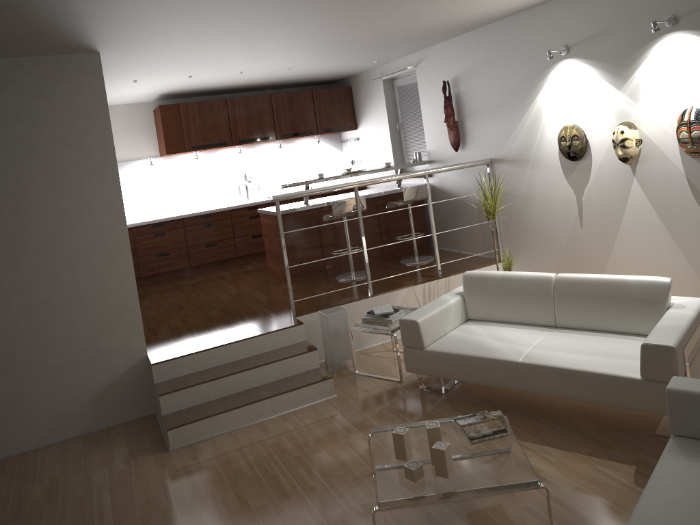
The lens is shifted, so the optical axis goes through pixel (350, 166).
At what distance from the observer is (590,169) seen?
4906 mm

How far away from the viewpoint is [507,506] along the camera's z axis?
2.90 metres

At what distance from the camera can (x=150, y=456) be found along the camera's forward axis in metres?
3.93

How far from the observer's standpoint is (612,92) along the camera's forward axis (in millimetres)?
4603

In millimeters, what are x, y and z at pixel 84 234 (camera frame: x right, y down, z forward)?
(-1982, 503, 4468)

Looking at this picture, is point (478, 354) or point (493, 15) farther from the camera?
point (493, 15)

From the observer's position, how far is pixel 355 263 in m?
6.80

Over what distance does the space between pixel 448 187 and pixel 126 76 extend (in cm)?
362

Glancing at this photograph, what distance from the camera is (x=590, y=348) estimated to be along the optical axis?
3.65m

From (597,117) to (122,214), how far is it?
3797 mm

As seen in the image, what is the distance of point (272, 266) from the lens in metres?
6.85

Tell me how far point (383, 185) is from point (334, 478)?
5.13 meters

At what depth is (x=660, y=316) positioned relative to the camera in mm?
3695

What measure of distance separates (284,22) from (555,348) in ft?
9.50

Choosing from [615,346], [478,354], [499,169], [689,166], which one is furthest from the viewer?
[499,169]

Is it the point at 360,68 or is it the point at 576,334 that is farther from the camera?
the point at 360,68

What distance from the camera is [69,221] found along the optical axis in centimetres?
443

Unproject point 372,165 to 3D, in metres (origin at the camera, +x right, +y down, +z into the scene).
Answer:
(0.31, -0.01, 8.48)

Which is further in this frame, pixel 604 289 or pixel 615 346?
pixel 604 289

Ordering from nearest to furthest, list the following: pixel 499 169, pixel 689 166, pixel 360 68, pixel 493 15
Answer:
pixel 689 166, pixel 493 15, pixel 499 169, pixel 360 68

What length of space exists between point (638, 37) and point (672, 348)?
2285 millimetres

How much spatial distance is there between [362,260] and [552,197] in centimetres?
237

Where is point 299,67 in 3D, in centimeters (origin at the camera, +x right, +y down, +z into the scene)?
(-58, -114, 689)
